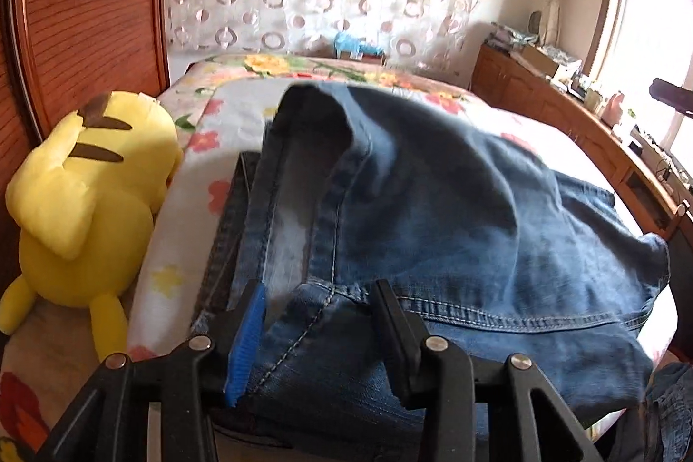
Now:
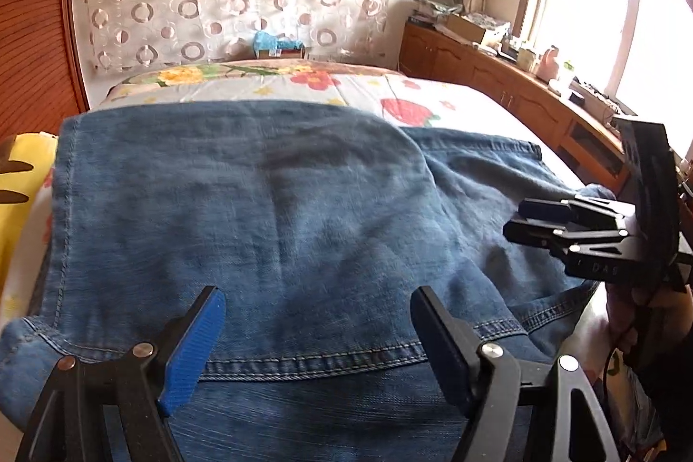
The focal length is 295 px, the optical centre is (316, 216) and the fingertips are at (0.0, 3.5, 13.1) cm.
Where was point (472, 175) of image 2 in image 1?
[574, 213]
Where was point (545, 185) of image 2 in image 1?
[620, 229]
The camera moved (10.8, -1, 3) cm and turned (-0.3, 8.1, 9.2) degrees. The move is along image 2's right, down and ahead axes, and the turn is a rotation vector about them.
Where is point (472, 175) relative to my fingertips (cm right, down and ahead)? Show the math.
Match in image 1: (574, 213)
Lens distortion: too large to triangulate
Estimated depth ≈ 24.7 cm
Right of the camera ≈ 14.6 cm
Down from the camera ≈ -3.9 cm
Offset = (right, down, depth) - fingertips = (14.6, -3.9, 24.7) - (0.0, 3.5, 13.1) = (14.6, -7.4, 11.6) cm
Is that point where the fingertips would close? no
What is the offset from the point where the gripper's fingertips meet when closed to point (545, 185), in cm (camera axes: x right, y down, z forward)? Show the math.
Match in image 1: (620, 229)
Lens distortion: too large to triangulate
Estimated depth ≈ 23.1 cm
Right of the camera ≈ 23.2 cm
Down from the camera ≈ -3.2 cm
Offset = (right, down, depth) - fingertips = (23.2, -3.2, 23.1) - (0.0, 3.5, 13.1) = (23.2, -6.7, 10.0) cm
Is that point where the fingertips would close? no
